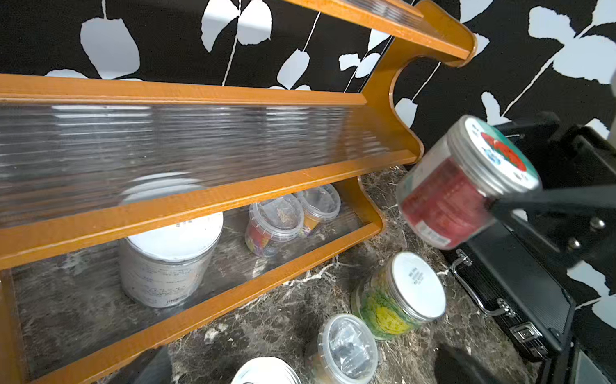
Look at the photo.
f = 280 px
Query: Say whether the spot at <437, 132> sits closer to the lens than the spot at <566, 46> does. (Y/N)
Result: N.
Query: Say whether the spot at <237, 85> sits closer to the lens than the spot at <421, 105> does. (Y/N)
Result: Y.
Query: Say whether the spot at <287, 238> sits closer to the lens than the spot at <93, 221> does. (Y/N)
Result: N.
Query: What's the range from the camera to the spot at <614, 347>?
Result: 56.7 cm.
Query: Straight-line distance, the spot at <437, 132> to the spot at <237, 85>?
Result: 53.0 cm.
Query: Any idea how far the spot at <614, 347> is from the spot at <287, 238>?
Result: 74.1 cm.
